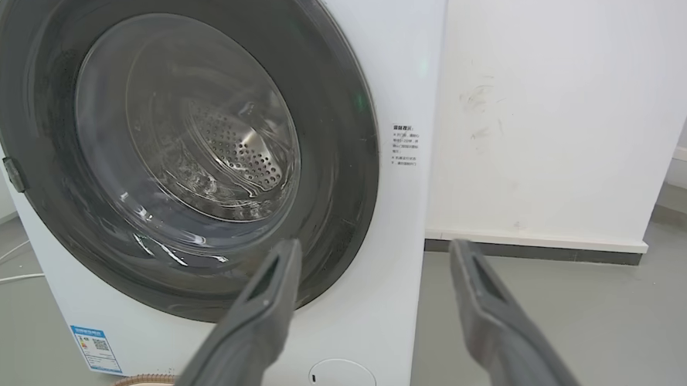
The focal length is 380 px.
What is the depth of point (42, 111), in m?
0.472
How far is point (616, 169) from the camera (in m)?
0.995
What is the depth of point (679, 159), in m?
1.342
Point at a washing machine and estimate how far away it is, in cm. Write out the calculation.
Location: (204, 85)
Opposite edges: (8, 182), (426, 182)
Span in pixels = 426 − 8 = 418 px
Physical span ≈ 54.3 cm
Depth = focal length × physical span ÷ span in pixels = 380 × 54.3 ÷ 418 = 49.4 cm
